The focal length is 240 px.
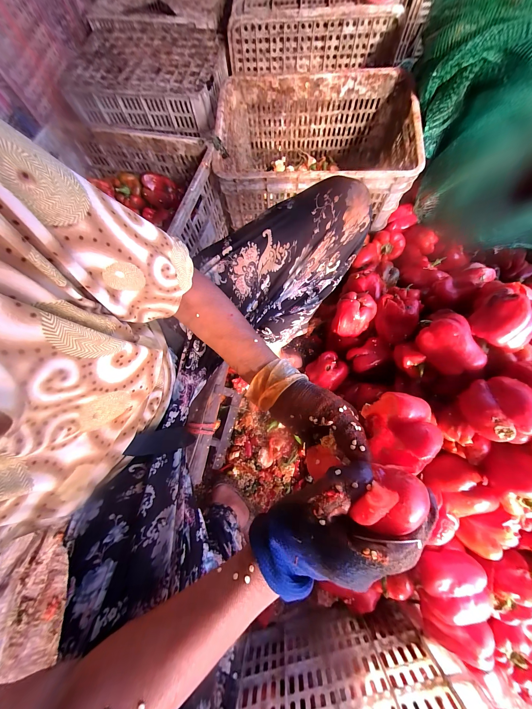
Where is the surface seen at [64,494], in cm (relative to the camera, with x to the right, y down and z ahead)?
(-20.1, 14.0, 23.7)

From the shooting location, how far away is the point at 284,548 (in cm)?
19.4

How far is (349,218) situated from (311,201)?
0.175ft

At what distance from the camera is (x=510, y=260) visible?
2.145 feet

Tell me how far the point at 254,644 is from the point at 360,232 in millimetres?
813

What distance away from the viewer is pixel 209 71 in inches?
28.16

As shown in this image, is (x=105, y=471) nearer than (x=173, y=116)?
Yes

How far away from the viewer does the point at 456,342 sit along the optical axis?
0.43 metres

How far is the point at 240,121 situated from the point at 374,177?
1.583 ft

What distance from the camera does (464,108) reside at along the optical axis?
1.831ft

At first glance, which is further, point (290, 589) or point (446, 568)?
point (446, 568)

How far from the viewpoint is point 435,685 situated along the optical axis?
1.142 feet

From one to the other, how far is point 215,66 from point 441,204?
0.79 meters

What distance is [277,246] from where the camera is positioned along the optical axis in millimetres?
324

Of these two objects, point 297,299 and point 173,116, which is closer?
point 297,299

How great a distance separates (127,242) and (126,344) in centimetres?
9.8

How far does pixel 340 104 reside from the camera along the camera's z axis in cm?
71.3

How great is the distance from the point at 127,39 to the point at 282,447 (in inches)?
55.56

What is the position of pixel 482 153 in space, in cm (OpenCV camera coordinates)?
(52.9, -49.1, 58.1)

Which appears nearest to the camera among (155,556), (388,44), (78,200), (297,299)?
(78,200)

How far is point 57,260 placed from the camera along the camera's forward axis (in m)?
0.18

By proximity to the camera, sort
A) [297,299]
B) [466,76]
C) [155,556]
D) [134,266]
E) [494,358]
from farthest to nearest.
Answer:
1. [466,76]
2. [494,358]
3. [297,299]
4. [155,556]
5. [134,266]

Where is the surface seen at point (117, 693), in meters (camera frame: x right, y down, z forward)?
(-0.108, 0.247, 0.173)
